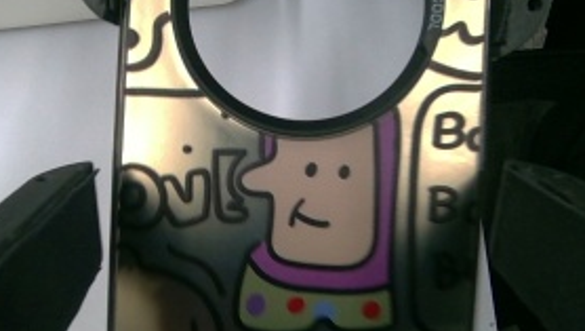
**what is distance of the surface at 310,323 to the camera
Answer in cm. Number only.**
10.1

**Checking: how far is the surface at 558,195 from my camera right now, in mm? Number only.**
77

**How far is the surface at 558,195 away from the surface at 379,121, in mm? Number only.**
36

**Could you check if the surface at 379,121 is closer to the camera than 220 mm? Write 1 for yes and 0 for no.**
1

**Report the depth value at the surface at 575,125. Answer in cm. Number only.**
31.1

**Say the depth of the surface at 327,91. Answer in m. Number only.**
0.238

